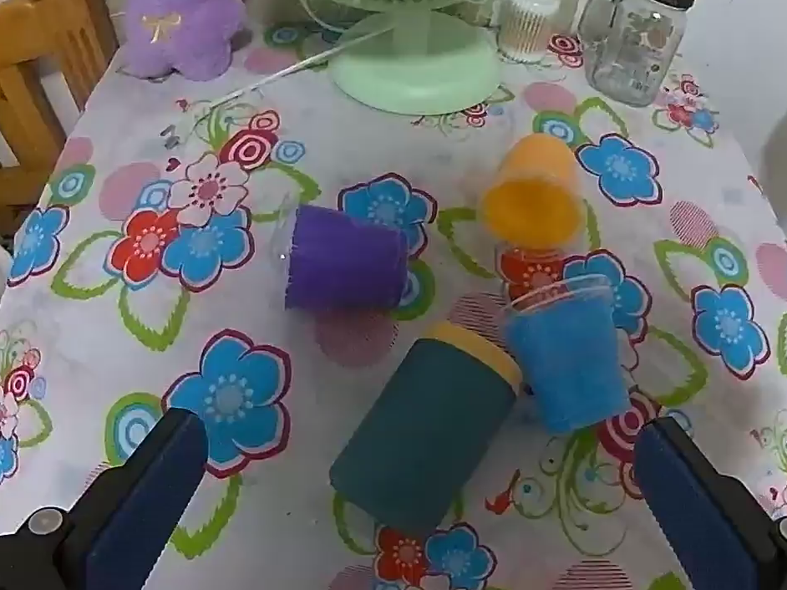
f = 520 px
### If you sort the blue cup located at [558, 329] and the purple plush toy located at [182, 12] by x ascending, which is at index 0, the purple plush toy located at [182, 12] or the blue cup located at [558, 329]?
the purple plush toy

### The arm sets a ruler down so it separates the blue cup located at [558, 329] from the purple cup located at [344, 261]. Which side of the ruler is the blue cup located at [558, 329] on in the image, right or left?
right

### Wedging a spacer between the purple cup located at [344, 261] and the purple plush toy located at [182, 12], should it be placed just left or right of the purple plush toy located at [182, 12] in the image?
right

